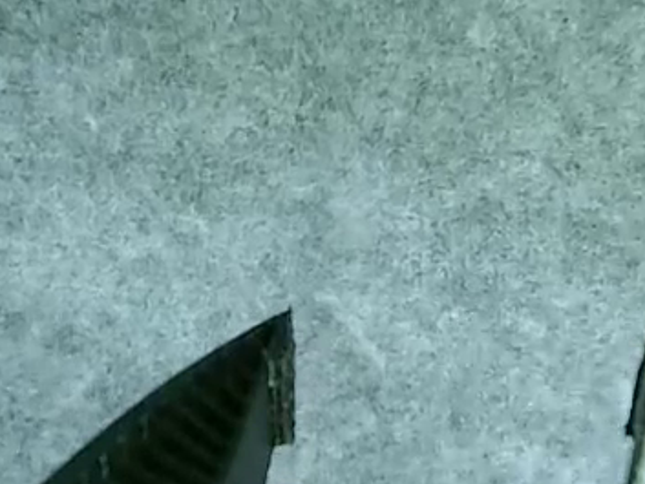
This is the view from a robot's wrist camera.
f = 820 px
the point at 218,8 observed depth	6.5 inches
range the point at 11,35 to the point at 570,298	5.1 inches
sensor-to-point at 348,483 distance	7.5 inches
the point at 117,105 camera distance	6.6 inches
